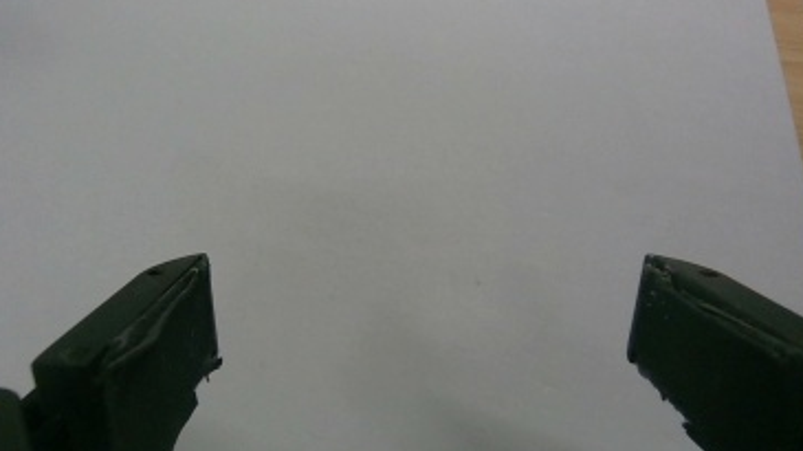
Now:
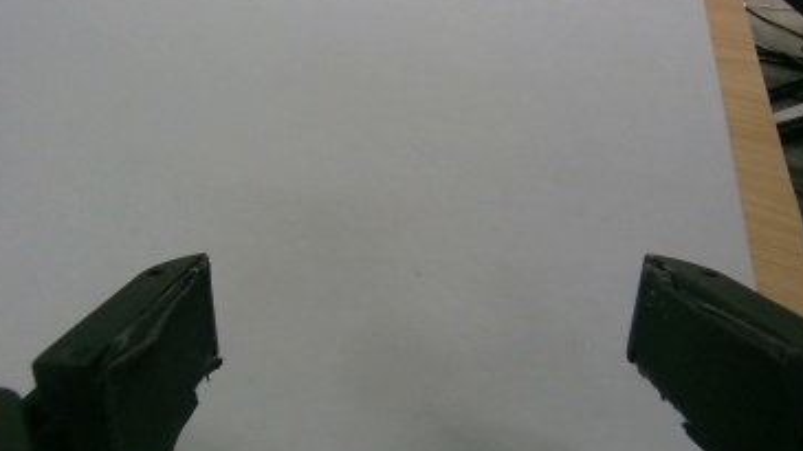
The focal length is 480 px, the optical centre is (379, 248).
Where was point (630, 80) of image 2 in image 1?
[690, 83]
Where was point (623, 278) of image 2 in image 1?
hidden
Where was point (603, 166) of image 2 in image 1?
[665, 172]
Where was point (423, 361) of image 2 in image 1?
[482, 369]
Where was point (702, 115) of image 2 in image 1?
[769, 121]
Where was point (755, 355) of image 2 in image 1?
on the gripper
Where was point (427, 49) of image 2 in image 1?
[479, 47]
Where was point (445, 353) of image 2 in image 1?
[505, 361]
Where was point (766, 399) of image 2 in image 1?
on the gripper
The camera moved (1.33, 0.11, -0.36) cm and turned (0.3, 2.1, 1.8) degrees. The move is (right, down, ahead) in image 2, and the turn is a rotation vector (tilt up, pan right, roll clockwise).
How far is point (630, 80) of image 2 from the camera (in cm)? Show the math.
Match in image 1: (690, 83)
Lens distortion: small
Without the rotation = (690, 83) rotated by (-0.3, -2.1, -1.8) degrees = (660, 80)
Disparity in x = 660 - 630 = 30 px
Pixels from centre = 660 - 379 = 281 px
Depth = (focal length · move right - pixels from centre · move ahead) / disparity = (480 · 1.33 - 281 · (-0.36)) / 30 = (638.4 - (-101.16)) / 30 = 739.56 / 30 = 24.7 cm
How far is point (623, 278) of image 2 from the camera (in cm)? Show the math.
Match in image 1: hidden, so can't triangulate
Depth by eye ≈ 16.9 cm
